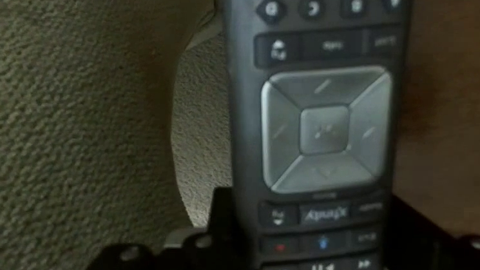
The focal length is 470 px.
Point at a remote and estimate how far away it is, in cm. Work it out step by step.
Position in the image: (325, 133)
Endpoints: (230, 120), (395, 120)
Apparent span = 395 - 230 = 165 px
Physical span: about 4.5 cm
Depth = focal length * physical span / apparent span = 470 * 4.5 / 165 = 12.8 cm
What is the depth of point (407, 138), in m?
0.184
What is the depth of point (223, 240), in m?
0.126
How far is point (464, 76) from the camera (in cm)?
17.1
